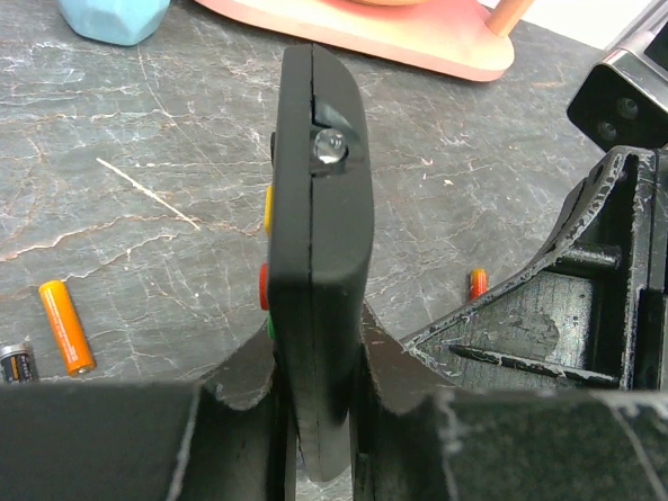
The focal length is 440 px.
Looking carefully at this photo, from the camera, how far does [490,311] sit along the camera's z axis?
0.147 metres

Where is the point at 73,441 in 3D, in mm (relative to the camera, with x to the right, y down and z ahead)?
(-18, 13, 30)

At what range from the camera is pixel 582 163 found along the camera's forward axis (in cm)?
48.1

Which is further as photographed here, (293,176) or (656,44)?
(656,44)

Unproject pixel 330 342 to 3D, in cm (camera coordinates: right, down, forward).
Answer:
(-0.1, 1.5, 7.2)

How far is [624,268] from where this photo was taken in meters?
0.135

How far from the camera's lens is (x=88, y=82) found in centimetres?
27.1

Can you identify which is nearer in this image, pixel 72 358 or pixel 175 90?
pixel 72 358

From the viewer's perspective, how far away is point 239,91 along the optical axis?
32.1 centimetres

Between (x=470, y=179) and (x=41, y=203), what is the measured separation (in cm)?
31.1

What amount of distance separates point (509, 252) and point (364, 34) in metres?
0.223

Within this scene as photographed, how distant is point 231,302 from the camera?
0.763 ft

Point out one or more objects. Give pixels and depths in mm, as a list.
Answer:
- black remote control [318, 194]: 65 mm
- small black battery [17, 365]: 172 mm
- orange battery [65, 327]: 187 mm

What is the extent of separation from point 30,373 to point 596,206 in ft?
0.720

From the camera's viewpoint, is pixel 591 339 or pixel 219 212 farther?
pixel 219 212

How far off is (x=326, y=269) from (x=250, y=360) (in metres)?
0.039

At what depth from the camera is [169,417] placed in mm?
32

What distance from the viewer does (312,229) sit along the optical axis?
0.205 feet
